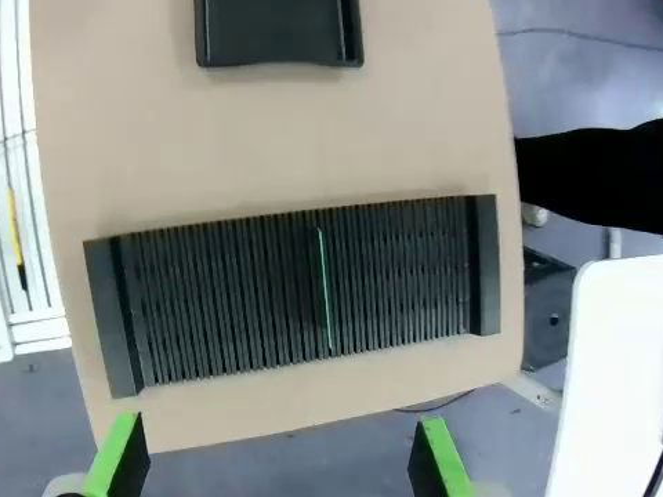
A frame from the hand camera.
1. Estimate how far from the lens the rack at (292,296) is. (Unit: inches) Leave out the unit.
22.1
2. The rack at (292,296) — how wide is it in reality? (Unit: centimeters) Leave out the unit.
17.6
